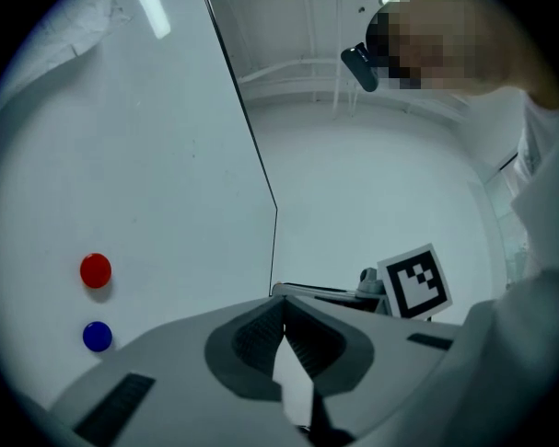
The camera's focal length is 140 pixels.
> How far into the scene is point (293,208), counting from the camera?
100.4 cm
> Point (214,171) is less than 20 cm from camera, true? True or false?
false
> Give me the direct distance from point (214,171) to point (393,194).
125.4 cm
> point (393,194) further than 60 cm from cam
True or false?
true
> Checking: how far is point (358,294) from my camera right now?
11.8 cm
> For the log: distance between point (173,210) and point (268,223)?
58.1 cm
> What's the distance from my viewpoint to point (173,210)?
15.9 cm
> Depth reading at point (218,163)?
26.1 cm
